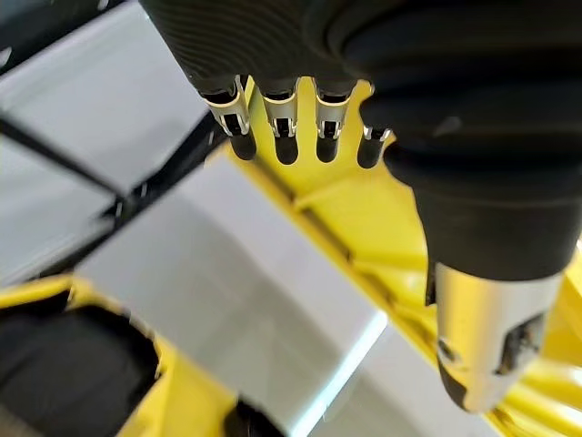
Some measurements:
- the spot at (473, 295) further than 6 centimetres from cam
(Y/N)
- Y
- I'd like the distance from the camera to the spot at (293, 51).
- 7.5 centimetres
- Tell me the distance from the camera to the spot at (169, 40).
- 8.1 centimetres
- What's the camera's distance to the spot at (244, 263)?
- 96.4 centimetres
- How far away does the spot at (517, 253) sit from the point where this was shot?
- 6.6 centimetres
